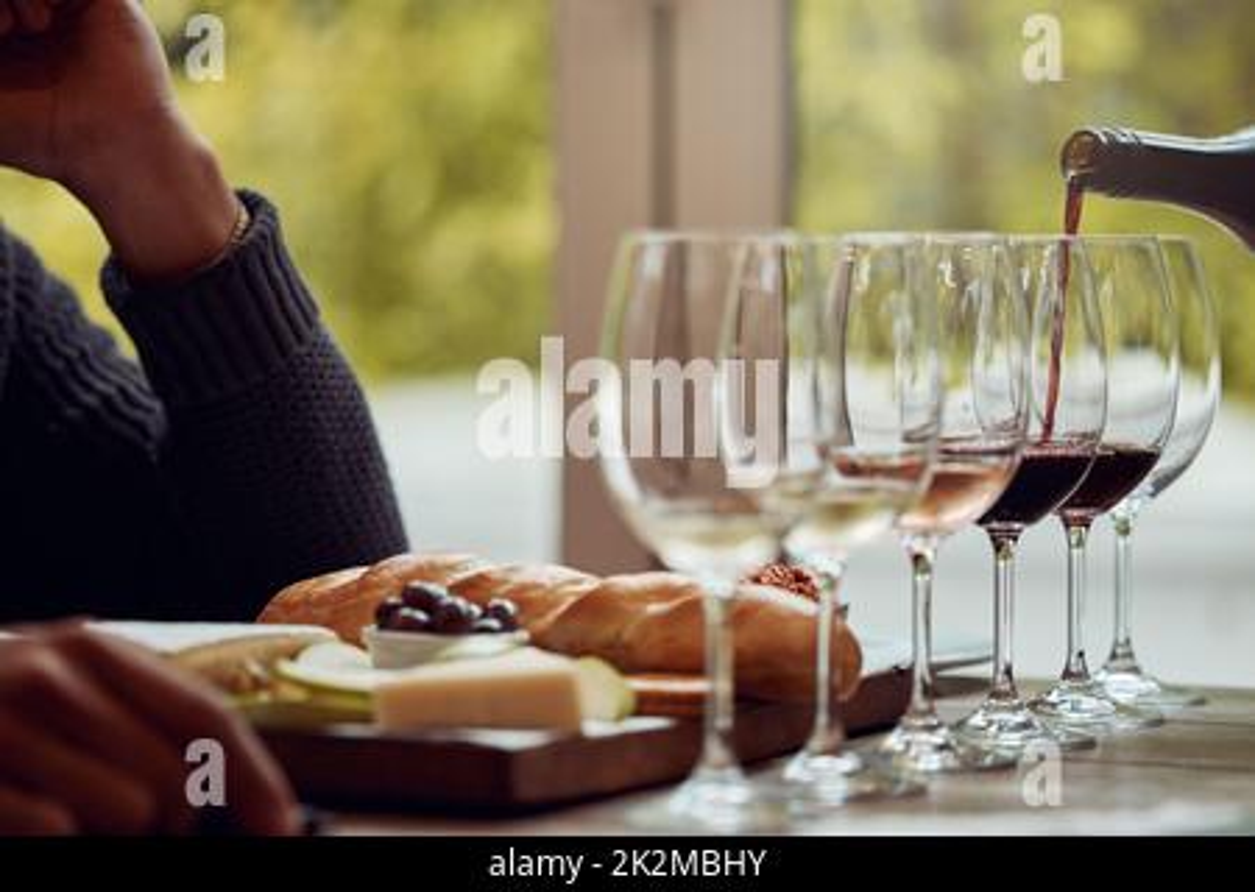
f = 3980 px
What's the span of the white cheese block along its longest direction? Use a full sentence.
At its longest, the white cheese block measures roughly 0.3 ft.
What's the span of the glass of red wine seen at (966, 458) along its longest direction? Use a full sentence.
At its longest, the glass of red wine seen at (966, 458) measures roughly 0.8 ft.
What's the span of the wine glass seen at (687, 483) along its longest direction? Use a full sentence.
At its longest, the wine glass seen at (687, 483) measures roughly 0.8 ft.
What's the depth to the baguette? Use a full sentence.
The image puts the baguette at a depth of 6.0 ft.
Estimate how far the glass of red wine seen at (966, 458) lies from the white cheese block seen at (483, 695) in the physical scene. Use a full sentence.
The direct distance between the white cheese block seen at (483, 695) and the glass of red wine seen at (966, 458) works out to 0.8 ft.
